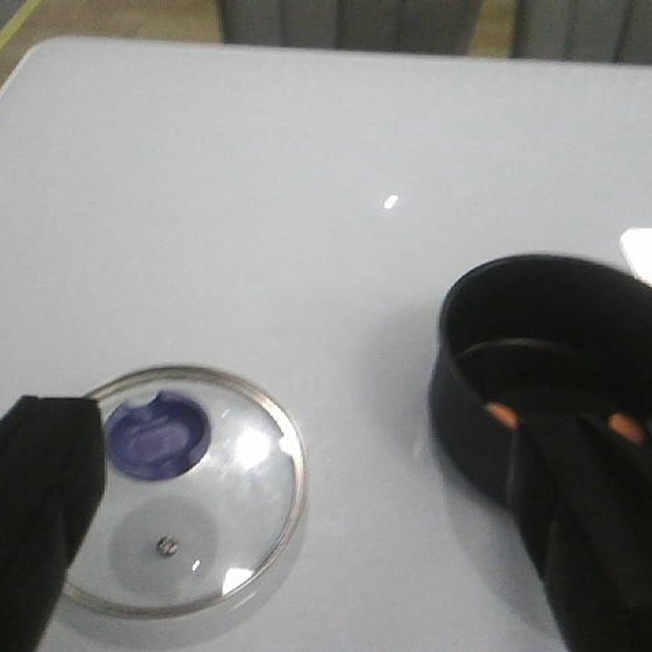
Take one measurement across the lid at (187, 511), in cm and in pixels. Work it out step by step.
Real span ~ 16.2 cm
Endpoints: (175, 614), (205, 370)
Span in the image = sqrt((205 - 175)**2 + (614 - 370)**2) = 246 px
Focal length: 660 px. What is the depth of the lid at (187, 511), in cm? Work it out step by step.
Depth = focal length * real span / span in the image = 660 * 16.2 / 246 = 43.5 cm
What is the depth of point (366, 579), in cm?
37.5
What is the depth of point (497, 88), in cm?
78.3
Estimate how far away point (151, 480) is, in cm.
36.1
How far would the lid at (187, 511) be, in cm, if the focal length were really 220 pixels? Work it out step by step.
Depth = focal length * real span / span in the image = 220 * 16.2 / 246 = 14.5 cm
